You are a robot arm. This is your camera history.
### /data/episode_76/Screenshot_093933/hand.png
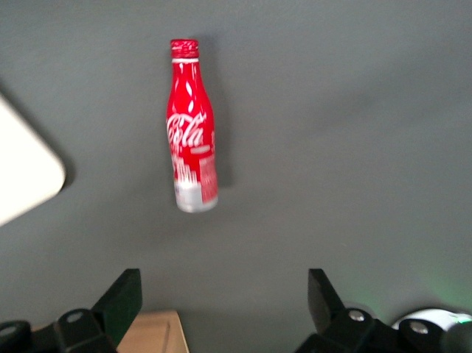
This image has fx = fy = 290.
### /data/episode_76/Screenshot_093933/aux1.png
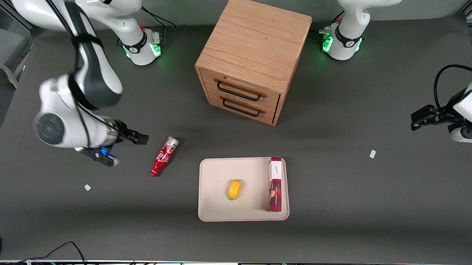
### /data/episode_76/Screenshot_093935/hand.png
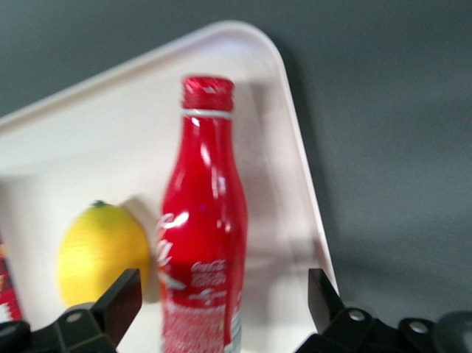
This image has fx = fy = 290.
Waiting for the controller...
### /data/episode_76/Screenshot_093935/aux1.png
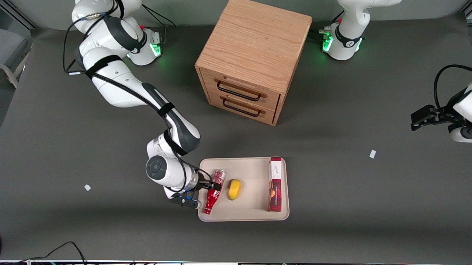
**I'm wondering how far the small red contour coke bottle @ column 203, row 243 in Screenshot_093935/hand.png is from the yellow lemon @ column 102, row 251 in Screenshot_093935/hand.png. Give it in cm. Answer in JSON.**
{"estimate_cm": 7.0}

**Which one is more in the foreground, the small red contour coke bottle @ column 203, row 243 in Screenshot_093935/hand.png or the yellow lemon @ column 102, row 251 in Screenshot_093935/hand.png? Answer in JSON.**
{"estimate": "small red contour coke bottle"}

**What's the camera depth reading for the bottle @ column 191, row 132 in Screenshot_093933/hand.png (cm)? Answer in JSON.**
{"estimate_cm": 29.0}

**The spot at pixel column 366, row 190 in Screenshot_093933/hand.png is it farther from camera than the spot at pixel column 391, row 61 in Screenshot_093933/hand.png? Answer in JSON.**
{"estimate": true}

